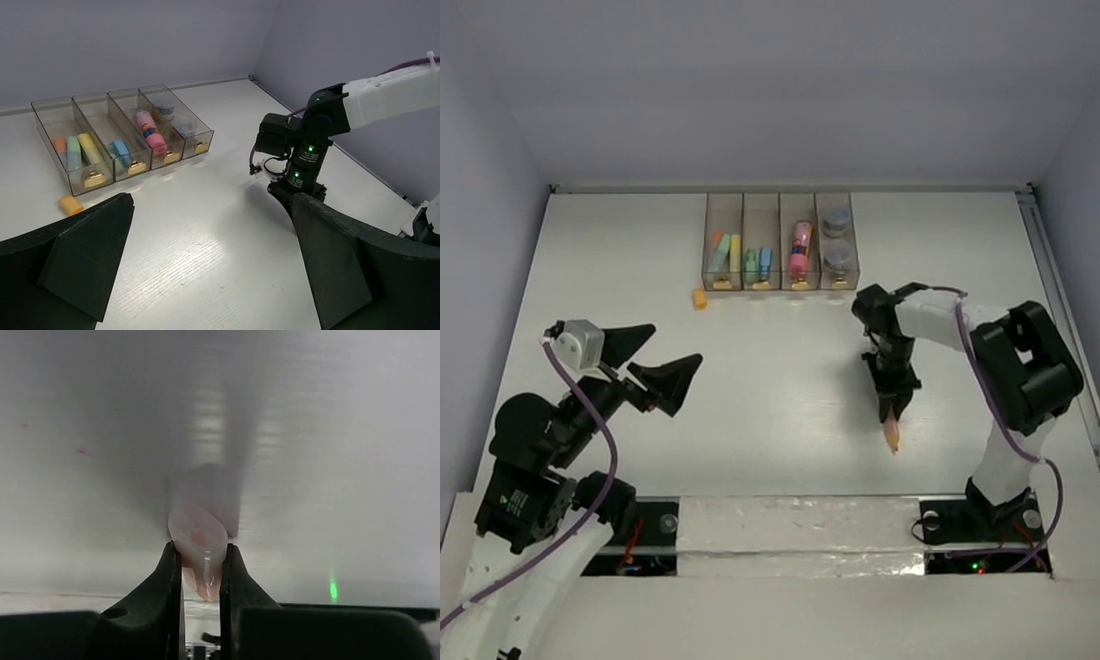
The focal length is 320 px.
[request] Is the pale pink marker stick seen at 199,524 nearer to the camera than pixel 223,402, or the other way round?
[reply] Pixel 223,402.
[request] depth from camera for pixel 234,520
[reply] ~0.128 metres.
[request] What's the range from the camera to pixel 408,522?
[reply] ~0.132 metres.
[request] From the camera, how far is pixel 131,432?
[reply] ~0.086 metres.
[request] From the camera, how far is pixel 199,356?
[reply] ~0.066 metres.
[request] the camera and pixel 51,513 more than 0.06 metres apart?
[reply] Yes.
